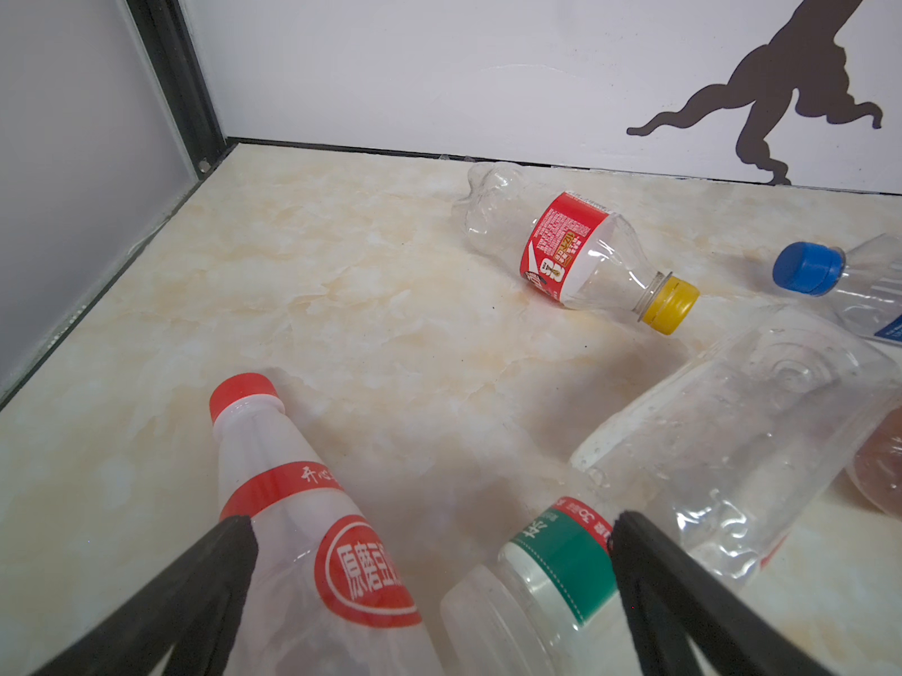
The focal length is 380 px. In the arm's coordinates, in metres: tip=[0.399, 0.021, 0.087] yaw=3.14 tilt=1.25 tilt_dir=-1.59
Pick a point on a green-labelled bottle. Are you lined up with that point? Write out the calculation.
Green-labelled bottle: at (544, 578)
Spot straight below the gripper: (420, 602)
Gap right in the image ~ 0.036 m
Gap up in the image ~ -0.003 m
Image right, in the arm's axes = (cos(yaw), sin(yaw)) = (cos(3.14), sin(3.14)) = (-1.000, 0.002)
Image up, in the arm's axes = (-sin(yaw), cos(yaw)) = (-0.002, -1.000)
Move = gap right * image right + gap up * image up = 0.036 * (-1.000, 0.002) + (-0.003) * (-0.002, -1.000) = (-0.036, 0.003) m
New position = tip + move = (0.399, 0.021) + (-0.036, 0.003) = (0.363, 0.024) m
Distance to move = sqrt((-0.036)**2 + 0.003**2) = 0.036 m
Lined up (within 0.02 m)? 0.036 >= 0.02, so no
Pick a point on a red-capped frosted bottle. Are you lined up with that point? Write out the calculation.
Red-capped frosted bottle: at (291, 528)
Spot straight below the gripper: (420, 602)
Gap right in the image ~ -0.042 m
Gap up in the image ~ 0.010 m
Image right, in the arm's axes = (cos(yaw), sin(yaw)) = (cos(3.14), sin(3.14)) = (-1.000, 0.002)
Image up, in the arm's axes = (-sin(yaw), cos(yaw)) = (-0.002, -1.000)
Move = gap right * image right + gap up * image up = -0.042 * (-1.000, 0.002) + 0.010 * (-0.002, -1.000) = (0.042, -0.010) m
New position = tip + move = (0.399, 0.021) + (0.042, -0.010) = (0.441, 0.011) m
Distance to move = sqrt(0.042**2 + (-0.010)**2) = 0.043 m
Lined up (within 0.02 m)? 0.043 >= 0.02, so no
